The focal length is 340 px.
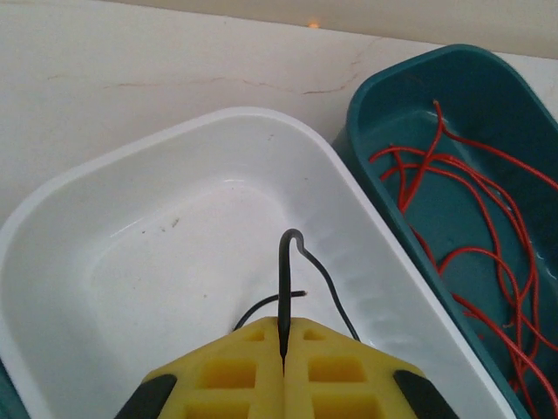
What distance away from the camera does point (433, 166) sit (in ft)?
0.918

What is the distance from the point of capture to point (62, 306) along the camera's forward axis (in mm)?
163

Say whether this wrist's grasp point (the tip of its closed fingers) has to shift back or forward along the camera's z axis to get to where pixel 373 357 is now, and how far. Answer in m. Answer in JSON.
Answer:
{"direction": "back", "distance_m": 0.025}

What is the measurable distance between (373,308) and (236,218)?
0.102 meters

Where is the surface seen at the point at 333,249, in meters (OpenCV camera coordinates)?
(0.034, 0.025, 0.215)

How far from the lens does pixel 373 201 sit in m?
0.188

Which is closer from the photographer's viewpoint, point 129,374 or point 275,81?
point 129,374

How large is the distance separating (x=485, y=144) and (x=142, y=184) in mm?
264

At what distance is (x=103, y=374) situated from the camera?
0.168 metres

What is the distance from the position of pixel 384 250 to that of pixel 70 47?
23.9 cm

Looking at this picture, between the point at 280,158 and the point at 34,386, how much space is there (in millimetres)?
152

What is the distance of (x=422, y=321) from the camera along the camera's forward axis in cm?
18.1

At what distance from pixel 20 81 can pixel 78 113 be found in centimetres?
3.9

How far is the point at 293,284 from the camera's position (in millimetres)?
217

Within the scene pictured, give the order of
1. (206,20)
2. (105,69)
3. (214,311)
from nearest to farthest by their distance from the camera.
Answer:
1. (214,311)
2. (105,69)
3. (206,20)

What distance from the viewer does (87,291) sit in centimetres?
17.8

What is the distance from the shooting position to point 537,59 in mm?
373

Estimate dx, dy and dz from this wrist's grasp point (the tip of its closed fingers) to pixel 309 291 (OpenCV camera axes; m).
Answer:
(0.017, 0.017, 0.125)

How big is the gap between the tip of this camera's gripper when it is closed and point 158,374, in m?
0.039

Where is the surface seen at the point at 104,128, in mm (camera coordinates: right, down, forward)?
(-112, -51, 217)

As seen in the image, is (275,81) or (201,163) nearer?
(201,163)

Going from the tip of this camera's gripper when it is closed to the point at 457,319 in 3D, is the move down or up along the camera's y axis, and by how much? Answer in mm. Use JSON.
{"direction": "down", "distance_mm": 21}

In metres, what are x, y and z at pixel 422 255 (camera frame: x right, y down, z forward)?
(0.074, 0.024, 0.177)

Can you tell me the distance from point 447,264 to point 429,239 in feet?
0.071

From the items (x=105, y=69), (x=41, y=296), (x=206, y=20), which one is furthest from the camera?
(x=206, y=20)

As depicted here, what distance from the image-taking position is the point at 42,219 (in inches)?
5.43

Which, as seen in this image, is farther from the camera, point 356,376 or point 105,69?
point 105,69
